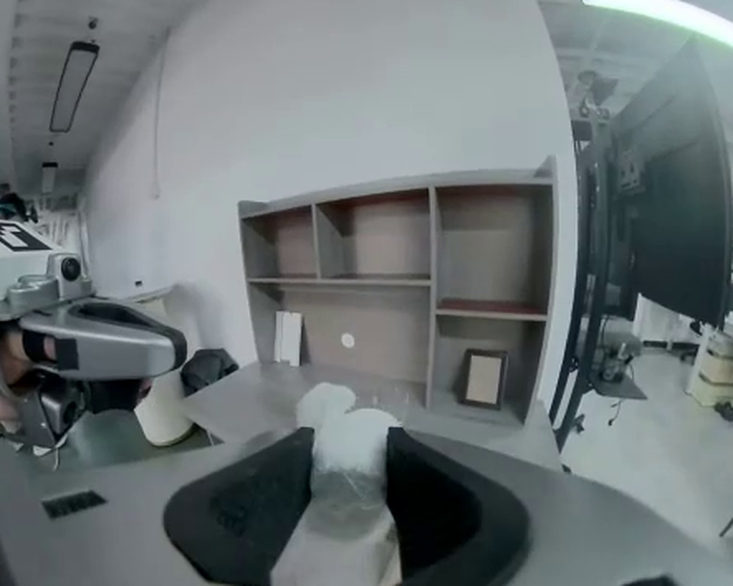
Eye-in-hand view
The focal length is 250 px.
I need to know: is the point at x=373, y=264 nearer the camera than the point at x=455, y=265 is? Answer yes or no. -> No.
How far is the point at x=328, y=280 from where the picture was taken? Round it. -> Close to 69cm.
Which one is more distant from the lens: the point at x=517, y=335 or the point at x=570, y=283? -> That's the point at x=517, y=335.
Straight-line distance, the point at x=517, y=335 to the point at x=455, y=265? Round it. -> roughly 26cm
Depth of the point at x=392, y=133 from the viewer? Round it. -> Roughly 66cm.
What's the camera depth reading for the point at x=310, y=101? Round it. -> Around 73cm.
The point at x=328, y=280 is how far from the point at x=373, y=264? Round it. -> Just about 16cm.
